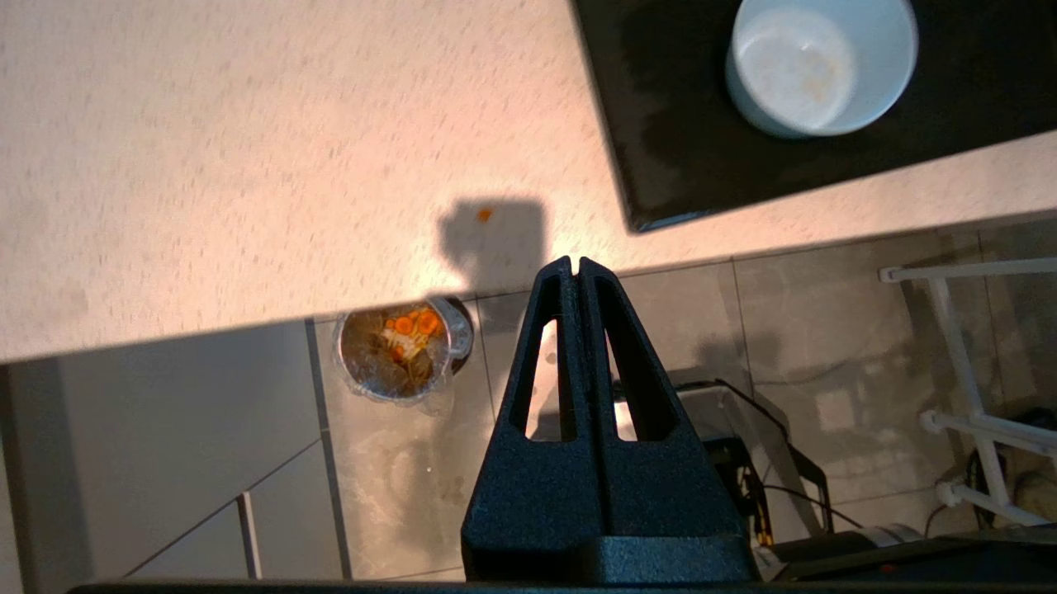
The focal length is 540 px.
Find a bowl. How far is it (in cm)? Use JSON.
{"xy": [823, 52], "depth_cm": 39.7}
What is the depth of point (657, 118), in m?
0.398
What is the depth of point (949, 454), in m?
1.263
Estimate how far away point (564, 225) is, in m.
0.402
